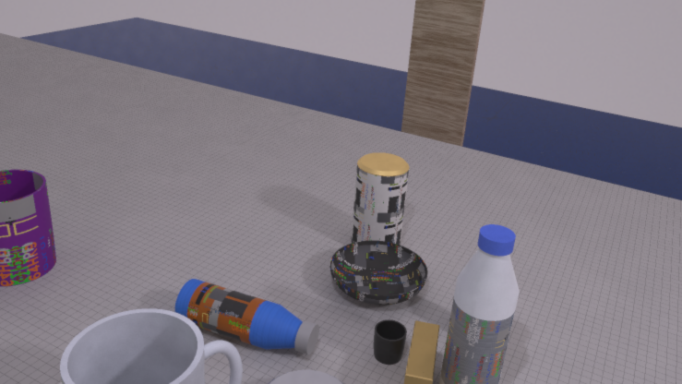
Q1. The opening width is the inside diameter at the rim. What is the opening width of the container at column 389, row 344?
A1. 2.9 cm

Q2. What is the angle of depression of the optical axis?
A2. 27 degrees

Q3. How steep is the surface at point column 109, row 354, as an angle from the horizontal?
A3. 89 degrees

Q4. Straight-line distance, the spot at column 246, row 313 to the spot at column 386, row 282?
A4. 19.3 cm

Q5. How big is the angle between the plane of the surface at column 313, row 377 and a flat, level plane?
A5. 0 degrees

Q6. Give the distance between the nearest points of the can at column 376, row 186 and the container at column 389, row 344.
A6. 16.3 cm

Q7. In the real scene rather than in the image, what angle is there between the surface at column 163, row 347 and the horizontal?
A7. 89 degrees

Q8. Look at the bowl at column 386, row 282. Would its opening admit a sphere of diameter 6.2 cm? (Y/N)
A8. Y

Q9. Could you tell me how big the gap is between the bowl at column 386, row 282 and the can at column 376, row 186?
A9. 0.7 cm

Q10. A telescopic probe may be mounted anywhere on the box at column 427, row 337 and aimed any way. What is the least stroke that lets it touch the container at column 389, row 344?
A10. 0.8 cm

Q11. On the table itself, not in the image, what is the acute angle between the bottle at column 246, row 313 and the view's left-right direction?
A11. 22 degrees

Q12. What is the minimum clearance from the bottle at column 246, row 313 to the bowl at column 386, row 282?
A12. 7.1 cm

